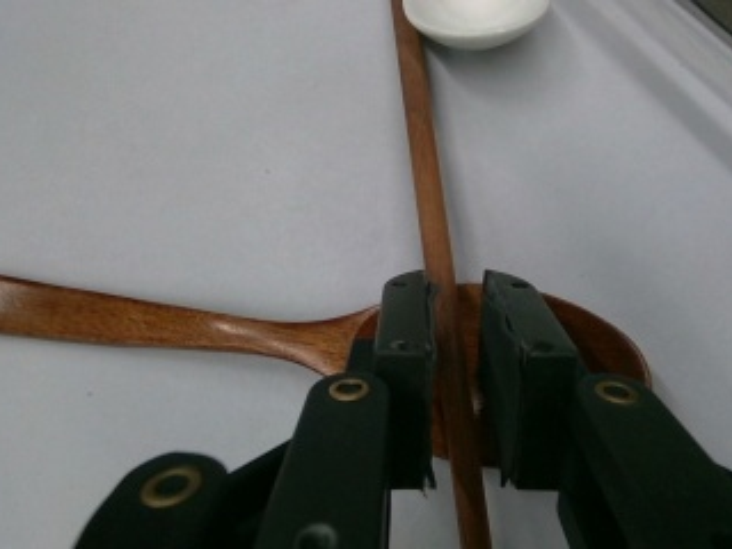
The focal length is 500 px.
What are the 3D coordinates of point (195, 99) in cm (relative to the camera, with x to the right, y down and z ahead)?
(-5.5, -5.7, 16.5)

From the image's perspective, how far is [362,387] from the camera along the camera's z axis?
69 mm

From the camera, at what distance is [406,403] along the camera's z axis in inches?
2.80

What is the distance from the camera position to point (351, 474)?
0.053 meters

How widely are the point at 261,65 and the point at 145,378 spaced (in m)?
0.103

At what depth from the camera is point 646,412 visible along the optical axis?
0.059m

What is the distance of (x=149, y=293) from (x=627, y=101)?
0.148m

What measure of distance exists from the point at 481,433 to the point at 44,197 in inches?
5.86

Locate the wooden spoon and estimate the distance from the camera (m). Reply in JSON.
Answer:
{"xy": [149, 319], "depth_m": 0.133}

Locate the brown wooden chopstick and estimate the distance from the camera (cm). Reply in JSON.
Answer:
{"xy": [424, 161], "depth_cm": 13.8}

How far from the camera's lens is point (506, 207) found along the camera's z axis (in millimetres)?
135

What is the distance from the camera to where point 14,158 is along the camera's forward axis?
0.548ft

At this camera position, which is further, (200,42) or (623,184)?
(200,42)

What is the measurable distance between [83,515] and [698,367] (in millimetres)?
153

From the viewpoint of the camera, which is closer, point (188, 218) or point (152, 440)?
point (152, 440)

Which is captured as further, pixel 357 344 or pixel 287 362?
pixel 287 362

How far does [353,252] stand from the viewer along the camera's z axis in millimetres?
138

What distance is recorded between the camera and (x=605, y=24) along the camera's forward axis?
15.1cm

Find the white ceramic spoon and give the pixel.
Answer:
[476,19]

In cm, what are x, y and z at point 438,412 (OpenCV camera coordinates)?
(1.3, 2.6, 9.1)
